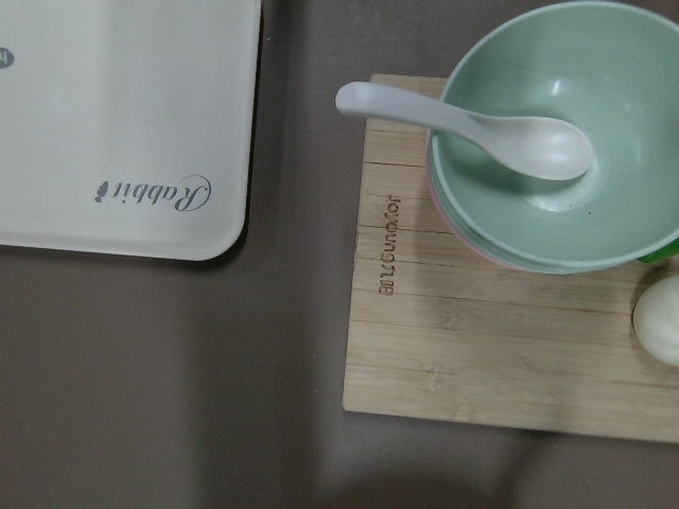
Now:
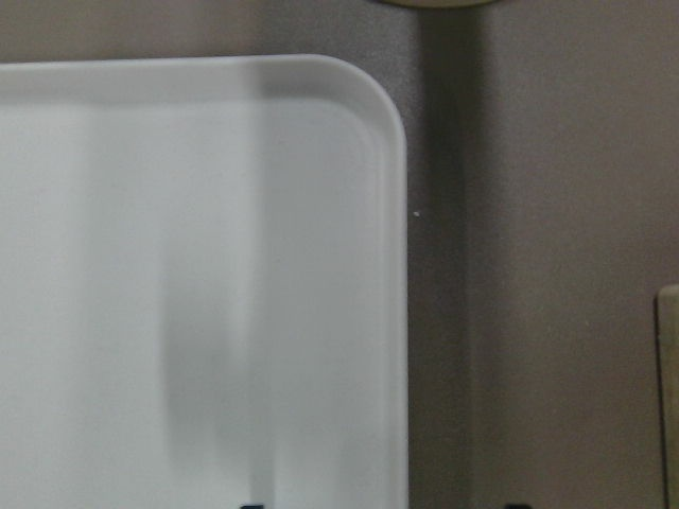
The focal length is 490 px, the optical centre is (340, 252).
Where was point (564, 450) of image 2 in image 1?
[322, 148]
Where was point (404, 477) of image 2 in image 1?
[252, 157]
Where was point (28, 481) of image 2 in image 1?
[81, 154]
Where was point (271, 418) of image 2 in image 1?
[194, 130]
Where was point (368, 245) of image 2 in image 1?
[245, 53]
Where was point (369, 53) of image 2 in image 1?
out of view
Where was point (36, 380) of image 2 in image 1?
[84, 108]
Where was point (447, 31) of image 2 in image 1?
out of view
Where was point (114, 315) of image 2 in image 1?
[122, 80]
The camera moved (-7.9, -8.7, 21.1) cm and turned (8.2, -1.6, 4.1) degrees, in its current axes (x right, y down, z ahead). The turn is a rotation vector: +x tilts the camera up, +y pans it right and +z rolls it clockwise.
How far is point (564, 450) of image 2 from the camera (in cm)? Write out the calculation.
Same point in image 1: (322, 148)
Lens distortion: small
Without the rotation = (322, 148) rotated by (-8.2, 1.6, -4.1) degrees = (331, 221)
Shift in x = 331 - 564 = -233 px
Pixels from centre = 331 - 340 = -9 px
Depth = (focal length × move right - pixels from centre × move ahead) / shift = (490 × (-7.9) - (-9) × 21.1) / (-233) = (-3871 - (-189.9)) / (-233) = -3681.1 / (-233) = 15.8 cm
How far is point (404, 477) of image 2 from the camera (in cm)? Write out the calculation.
Same point in image 1: (252, 157)
Lens distortion: small
Without the rotation = (252, 157) rotated by (-8.2, 1.6, -4.1) degrees = (263, 234)
Shift in y = 234 - 477 = -243 px
Pixels from centre = 234 - 252 = -18 px
Depth = (focal length × move down - pixels from centre × move ahead) / shift = (490 × (-8.7) - (-18) × 21.1) / (-243) = (-4263 - (-379.8)) / (-243) = -3883.2 / (-243) = 16.0 cm
